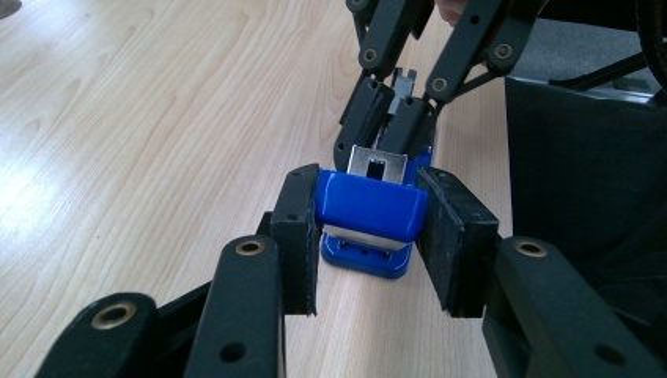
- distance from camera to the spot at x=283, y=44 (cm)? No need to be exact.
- 31 cm or so.
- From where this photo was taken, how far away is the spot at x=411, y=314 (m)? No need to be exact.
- Somewhere near 0.18 m.
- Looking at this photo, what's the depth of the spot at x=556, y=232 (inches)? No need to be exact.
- Close to 11 in.
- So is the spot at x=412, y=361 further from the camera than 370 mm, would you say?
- no
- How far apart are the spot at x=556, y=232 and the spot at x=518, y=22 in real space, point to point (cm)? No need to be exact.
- Straight line: 23 cm.
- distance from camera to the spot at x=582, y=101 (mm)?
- The spot at x=582, y=101 sits about 290 mm away.
